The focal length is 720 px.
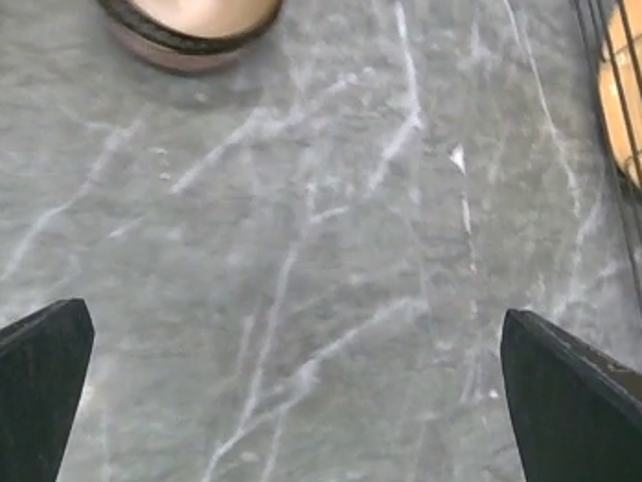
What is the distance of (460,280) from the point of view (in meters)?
0.46

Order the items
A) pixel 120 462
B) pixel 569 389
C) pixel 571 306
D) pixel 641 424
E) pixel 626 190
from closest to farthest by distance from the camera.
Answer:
pixel 641 424
pixel 569 389
pixel 120 462
pixel 571 306
pixel 626 190

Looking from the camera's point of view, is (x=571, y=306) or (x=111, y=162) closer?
(x=111, y=162)

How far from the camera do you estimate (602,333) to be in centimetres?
48.7

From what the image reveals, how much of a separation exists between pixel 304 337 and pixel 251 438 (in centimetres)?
6.5

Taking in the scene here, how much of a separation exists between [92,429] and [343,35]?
0.30 metres

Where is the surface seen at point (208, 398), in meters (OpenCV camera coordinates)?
(-0.060, 0.085, 0.389)

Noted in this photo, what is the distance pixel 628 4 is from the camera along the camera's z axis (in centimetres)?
52.0

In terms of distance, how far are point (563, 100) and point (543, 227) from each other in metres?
0.11

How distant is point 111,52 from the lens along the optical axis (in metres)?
0.44

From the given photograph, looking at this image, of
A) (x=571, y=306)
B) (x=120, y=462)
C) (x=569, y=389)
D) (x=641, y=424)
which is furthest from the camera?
(x=571, y=306)

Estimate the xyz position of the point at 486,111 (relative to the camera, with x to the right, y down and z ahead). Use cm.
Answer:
(11.9, -9.3, 51.7)

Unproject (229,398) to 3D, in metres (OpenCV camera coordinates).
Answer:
(-0.050, 0.085, 0.392)

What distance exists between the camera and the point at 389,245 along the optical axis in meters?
0.46

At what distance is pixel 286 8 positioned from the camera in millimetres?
489

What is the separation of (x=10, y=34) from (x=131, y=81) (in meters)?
0.07

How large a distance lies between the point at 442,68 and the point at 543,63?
92mm

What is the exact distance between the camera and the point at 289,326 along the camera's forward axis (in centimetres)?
41.7

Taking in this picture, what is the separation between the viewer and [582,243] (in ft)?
1.66

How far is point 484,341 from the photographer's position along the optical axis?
45.5 centimetres

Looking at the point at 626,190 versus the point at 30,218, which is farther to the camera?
the point at 626,190

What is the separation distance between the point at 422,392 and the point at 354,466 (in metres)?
0.06

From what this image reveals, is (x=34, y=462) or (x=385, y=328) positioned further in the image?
(x=385, y=328)
